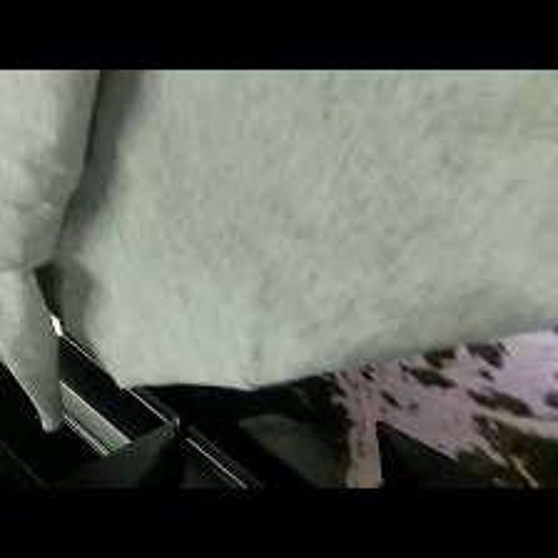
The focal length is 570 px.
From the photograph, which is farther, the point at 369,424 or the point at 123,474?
the point at 369,424

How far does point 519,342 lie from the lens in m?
0.182

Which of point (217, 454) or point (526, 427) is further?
point (217, 454)

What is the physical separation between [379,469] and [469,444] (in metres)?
0.049

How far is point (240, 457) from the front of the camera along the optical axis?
314mm

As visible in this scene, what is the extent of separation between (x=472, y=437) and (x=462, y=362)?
3.3 centimetres

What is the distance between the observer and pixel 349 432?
0.252m

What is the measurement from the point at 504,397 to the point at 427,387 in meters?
0.027

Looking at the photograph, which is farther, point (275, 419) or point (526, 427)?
point (275, 419)

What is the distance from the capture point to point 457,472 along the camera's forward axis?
147 millimetres

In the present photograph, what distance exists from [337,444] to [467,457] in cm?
6.0

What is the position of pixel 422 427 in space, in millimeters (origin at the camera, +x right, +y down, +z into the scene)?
(71, 46, 225)

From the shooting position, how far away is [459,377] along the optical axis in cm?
20.3

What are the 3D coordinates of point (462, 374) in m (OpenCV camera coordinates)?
(0.077, 0.023, 0.201)

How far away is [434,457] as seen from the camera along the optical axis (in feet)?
0.519

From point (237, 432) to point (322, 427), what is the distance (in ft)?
0.194

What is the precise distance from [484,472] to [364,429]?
49 mm

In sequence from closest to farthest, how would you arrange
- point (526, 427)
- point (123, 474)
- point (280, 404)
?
point (123, 474)
point (526, 427)
point (280, 404)

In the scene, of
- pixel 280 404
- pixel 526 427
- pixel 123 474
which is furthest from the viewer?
pixel 280 404

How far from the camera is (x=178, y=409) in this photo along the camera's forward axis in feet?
1.096

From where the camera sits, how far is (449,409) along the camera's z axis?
0.212 meters

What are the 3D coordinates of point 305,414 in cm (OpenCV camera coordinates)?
(2.9, 4.9, 26.5)

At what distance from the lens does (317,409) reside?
25.9 cm
